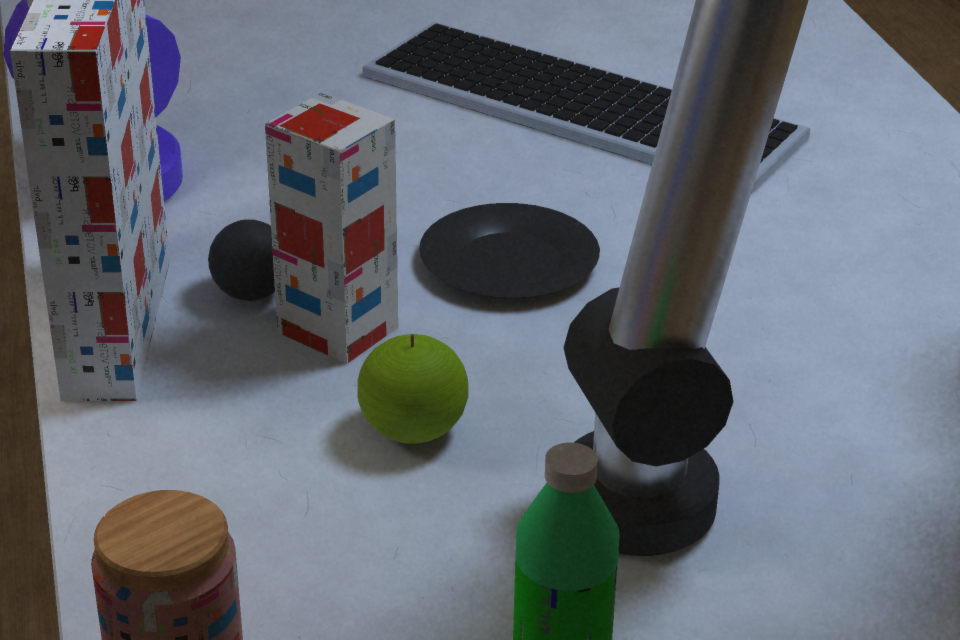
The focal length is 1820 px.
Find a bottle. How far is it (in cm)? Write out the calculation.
Location: (566, 554)
Edges: (516, 540), (618, 543)
Size in the image = √((618 − 516)² + (543 − 540)²) = 102 px
Real size ≈ 5.9 cm
Depth = focal length × real size / size in the image = 1820 × 5.9 / 102 = 105.3 cm
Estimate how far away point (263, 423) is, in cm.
136.5
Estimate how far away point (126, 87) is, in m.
1.34
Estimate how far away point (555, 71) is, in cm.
182.9
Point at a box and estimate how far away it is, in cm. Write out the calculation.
Location: (333, 225)
Edges: (328, 95), (338, 359)
Size in the image = √((338 − 328)² + (359 − 95)²) = 264 px
Real size ≈ 20.6 cm
Depth = focal length × real size / size in the image = 1820 × 20.6 / 264 = 142.0 cm
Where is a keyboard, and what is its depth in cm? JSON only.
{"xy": [548, 93], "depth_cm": 179.0}
